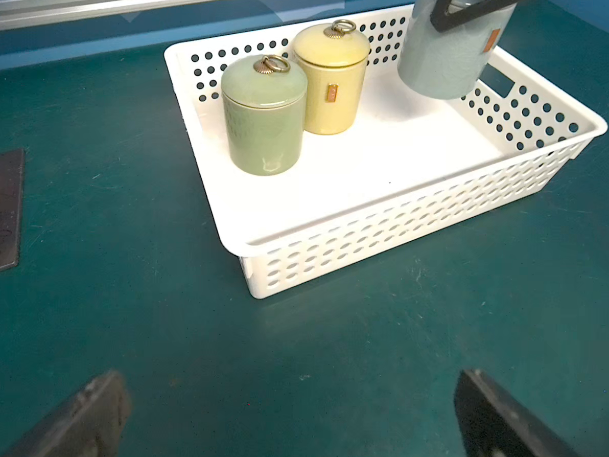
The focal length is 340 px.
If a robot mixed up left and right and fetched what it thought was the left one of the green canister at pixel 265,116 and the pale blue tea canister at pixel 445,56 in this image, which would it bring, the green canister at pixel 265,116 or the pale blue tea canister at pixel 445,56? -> The pale blue tea canister.
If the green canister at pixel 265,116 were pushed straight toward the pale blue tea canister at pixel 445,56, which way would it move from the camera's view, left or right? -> Right.
